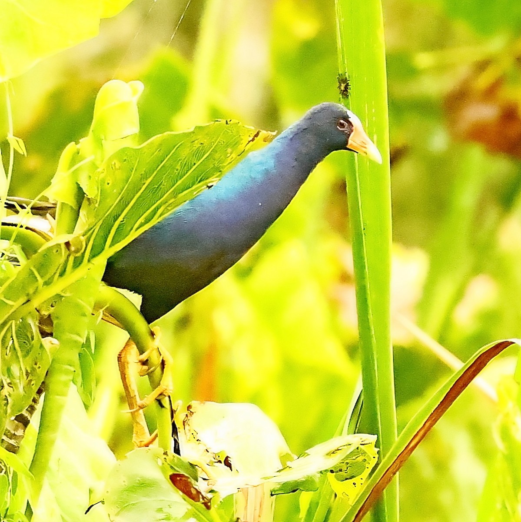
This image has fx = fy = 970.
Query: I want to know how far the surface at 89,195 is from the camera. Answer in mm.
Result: 649 millimeters
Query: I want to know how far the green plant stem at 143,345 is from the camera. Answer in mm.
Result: 697 millimeters
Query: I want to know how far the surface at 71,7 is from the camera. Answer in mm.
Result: 678 millimeters
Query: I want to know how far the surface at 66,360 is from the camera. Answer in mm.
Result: 655 millimeters
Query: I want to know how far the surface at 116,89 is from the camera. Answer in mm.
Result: 667 millimeters
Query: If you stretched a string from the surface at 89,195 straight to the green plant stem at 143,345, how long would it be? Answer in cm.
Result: 11.9 centimeters
